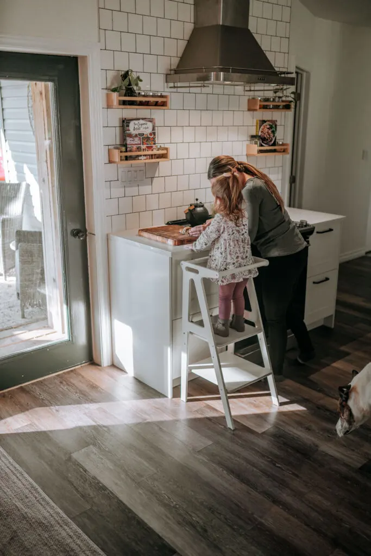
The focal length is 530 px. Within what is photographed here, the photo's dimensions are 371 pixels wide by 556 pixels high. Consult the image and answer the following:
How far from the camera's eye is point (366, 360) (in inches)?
144

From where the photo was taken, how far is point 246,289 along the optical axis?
3.19 metres

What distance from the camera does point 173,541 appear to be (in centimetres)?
211

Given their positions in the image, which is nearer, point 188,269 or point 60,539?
point 60,539

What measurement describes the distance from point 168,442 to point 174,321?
2.22ft

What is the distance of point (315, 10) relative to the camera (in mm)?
4562

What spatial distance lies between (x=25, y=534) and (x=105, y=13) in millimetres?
2688

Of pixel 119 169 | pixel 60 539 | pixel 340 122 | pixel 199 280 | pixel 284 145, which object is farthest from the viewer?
pixel 340 122

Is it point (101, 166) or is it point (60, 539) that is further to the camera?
point (101, 166)

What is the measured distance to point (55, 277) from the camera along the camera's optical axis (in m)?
3.36

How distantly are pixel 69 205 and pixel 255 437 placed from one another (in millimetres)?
1730

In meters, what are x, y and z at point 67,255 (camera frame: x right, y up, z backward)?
(-0.73, 0.14, -3.32)

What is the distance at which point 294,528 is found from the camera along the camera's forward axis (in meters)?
2.19

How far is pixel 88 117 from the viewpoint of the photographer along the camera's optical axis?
311 cm

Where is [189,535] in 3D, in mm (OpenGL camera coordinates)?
(17, -1034, -2143)

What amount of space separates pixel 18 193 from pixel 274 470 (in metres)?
2.06

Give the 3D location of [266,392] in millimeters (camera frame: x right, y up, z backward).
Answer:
(491, -698, -3242)

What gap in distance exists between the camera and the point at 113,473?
8.24ft

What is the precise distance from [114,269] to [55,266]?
0.37 metres

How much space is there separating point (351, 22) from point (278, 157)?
1.77 m

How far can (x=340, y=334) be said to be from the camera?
4.09 metres

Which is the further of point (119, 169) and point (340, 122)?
point (340, 122)

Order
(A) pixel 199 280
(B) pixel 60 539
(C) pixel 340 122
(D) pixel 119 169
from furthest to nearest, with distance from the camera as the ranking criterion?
(C) pixel 340 122
(D) pixel 119 169
(A) pixel 199 280
(B) pixel 60 539
